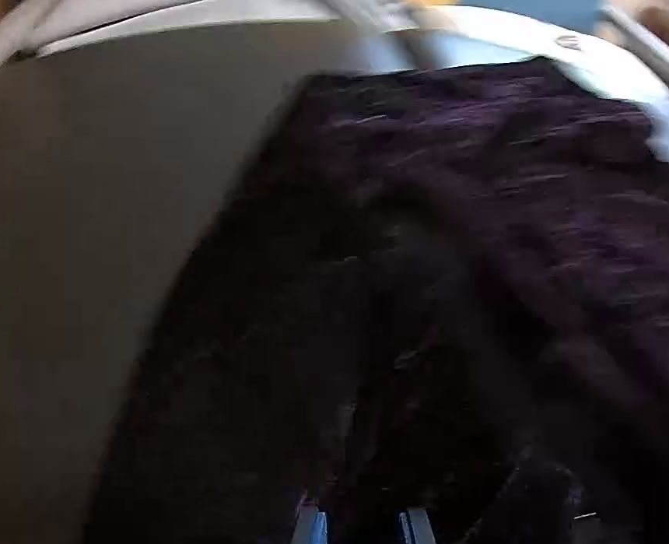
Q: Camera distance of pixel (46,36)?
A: 64.1 cm.
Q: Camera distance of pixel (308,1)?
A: 70.8 cm.
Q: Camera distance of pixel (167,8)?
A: 67.6 cm.
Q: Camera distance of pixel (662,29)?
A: 124.2 cm.
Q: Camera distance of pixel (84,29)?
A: 65.7 cm.
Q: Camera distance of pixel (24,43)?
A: 61.1 cm.
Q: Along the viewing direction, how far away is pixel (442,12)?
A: 88.0 cm.
